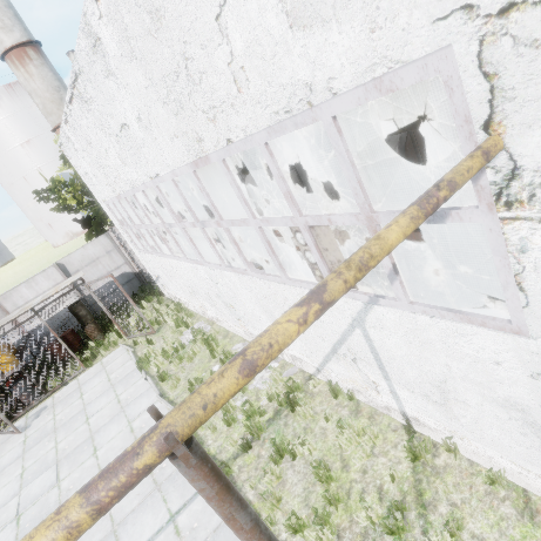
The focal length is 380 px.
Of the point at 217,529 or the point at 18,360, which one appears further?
the point at 18,360

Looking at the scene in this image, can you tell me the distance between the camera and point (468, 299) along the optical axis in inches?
311

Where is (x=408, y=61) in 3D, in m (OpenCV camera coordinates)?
(0.98, -1.46, 2.58)

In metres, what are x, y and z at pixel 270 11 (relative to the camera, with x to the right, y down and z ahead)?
(0.01, -2.26, 3.26)

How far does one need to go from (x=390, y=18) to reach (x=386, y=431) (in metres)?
5.97

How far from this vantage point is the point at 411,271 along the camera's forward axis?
4.67m

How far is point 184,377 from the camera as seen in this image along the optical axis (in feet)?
36.7

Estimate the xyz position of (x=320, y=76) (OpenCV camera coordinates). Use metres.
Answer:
(0.45, -1.69, 3.26)

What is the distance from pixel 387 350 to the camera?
5.20 m

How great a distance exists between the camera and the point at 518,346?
3.34 metres

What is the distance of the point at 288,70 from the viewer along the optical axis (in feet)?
11.6

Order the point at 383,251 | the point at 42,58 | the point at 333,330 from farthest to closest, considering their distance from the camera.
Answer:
the point at 42,58 > the point at 333,330 > the point at 383,251

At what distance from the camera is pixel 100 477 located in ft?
4.49

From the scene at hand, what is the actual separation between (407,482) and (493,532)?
1.21 m

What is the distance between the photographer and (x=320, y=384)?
8082 millimetres

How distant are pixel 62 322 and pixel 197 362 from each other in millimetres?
11856

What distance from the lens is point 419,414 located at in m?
5.63

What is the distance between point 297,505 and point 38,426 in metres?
11.0

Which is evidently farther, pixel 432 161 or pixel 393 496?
pixel 432 161

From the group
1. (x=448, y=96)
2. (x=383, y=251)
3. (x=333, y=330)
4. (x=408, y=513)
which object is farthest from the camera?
(x=333, y=330)

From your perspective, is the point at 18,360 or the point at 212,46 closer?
the point at 212,46

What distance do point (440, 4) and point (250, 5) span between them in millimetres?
1863

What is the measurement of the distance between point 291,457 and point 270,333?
231 inches
